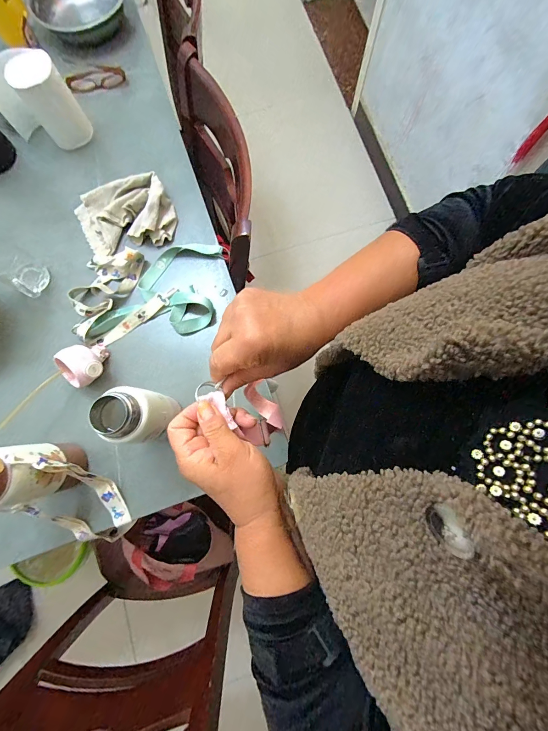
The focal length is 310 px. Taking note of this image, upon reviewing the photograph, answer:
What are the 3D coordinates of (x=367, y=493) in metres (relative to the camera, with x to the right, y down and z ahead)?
(0.054, 0.074, 0.182)

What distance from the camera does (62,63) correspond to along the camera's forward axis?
683 mm

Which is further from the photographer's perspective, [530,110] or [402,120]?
[402,120]

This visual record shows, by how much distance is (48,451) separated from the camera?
0.487m

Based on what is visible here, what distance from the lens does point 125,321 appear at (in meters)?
0.600

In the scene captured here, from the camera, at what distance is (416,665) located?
0.158m

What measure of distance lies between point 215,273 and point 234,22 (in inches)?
64.59

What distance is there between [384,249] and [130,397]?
355mm

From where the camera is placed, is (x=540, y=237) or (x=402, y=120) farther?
(x=402, y=120)

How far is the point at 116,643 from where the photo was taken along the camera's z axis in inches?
45.28

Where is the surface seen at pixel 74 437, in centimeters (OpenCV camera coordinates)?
(-36.0, 13.0, 56.7)

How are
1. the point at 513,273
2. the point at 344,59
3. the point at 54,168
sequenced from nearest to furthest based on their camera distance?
the point at 513,273
the point at 54,168
the point at 344,59

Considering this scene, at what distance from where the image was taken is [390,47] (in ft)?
3.987

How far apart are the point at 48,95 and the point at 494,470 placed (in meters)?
0.865

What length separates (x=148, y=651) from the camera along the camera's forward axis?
98.8 centimetres

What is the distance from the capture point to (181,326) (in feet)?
1.935

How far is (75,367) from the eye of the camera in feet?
1.723

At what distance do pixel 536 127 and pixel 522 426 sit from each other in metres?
1.090

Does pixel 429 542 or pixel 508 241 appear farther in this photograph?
pixel 508 241

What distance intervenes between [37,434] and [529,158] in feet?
4.510

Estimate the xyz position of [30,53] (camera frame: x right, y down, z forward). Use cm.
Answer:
(-41.9, -53.6, 54.1)

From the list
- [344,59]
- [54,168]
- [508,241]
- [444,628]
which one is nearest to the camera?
[444,628]

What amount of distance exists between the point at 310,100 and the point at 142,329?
61.69 inches
